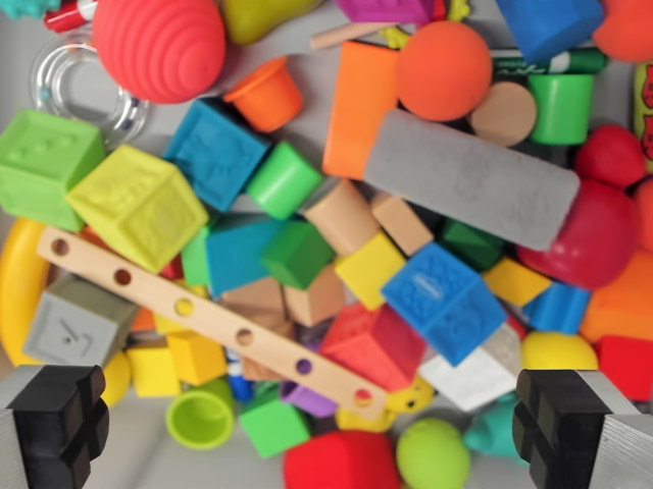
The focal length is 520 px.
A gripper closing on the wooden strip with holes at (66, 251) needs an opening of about 25 mm.
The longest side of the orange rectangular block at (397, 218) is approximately 49 mm.
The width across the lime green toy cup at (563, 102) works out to 35 mm.
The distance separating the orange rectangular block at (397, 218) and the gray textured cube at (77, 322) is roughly 233 mm.
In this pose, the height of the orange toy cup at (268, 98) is 29 mm.
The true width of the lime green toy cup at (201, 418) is 57 mm.
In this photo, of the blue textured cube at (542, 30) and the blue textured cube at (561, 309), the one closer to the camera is the blue textured cube at (542, 30).
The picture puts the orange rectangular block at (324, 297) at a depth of 416 mm.
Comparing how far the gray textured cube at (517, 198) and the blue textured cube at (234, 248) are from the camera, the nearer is the gray textured cube.
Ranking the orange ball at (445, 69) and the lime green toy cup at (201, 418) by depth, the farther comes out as the lime green toy cup.
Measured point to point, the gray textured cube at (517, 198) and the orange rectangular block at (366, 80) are 129 mm apart.
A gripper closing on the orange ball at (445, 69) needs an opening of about 57 mm.
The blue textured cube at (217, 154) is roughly 54 mm across.
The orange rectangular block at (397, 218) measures 23 mm across.
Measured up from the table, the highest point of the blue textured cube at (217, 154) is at 34 mm.
